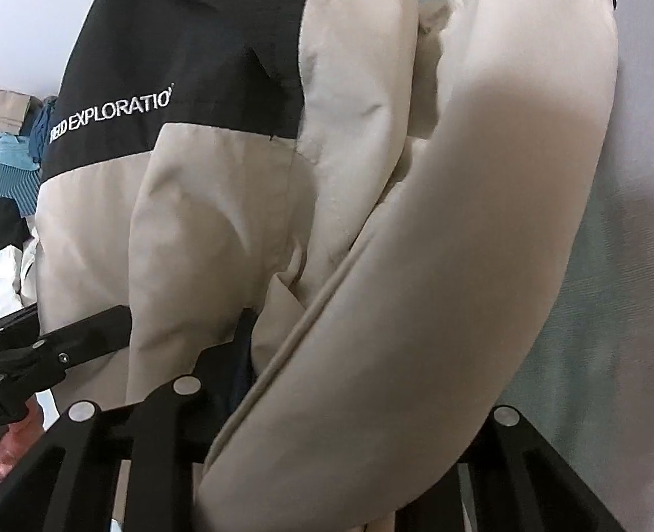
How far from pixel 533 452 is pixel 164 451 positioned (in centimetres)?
7.5

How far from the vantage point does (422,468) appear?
56mm

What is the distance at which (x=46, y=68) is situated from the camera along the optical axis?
0.776 m

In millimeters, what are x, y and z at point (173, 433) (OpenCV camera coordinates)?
(-30, 35, 61)

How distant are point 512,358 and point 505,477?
0.081 ft

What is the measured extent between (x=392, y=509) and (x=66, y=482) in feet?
0.195

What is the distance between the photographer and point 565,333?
13.3 cm

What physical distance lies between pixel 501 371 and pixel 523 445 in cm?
1.9

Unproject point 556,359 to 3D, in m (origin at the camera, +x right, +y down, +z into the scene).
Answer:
(0.108, 0.046, 0.133)

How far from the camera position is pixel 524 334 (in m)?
0.061

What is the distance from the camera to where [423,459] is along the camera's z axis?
56 millimetres

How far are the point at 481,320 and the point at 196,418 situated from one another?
0.207 ft

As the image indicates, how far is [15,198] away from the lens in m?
0.871

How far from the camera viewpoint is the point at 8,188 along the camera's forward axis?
2.777 feet

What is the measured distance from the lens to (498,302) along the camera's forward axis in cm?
6.1

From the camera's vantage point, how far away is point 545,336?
13.9cm

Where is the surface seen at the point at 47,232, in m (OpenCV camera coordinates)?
(-0.129, -0.013, 0.124)
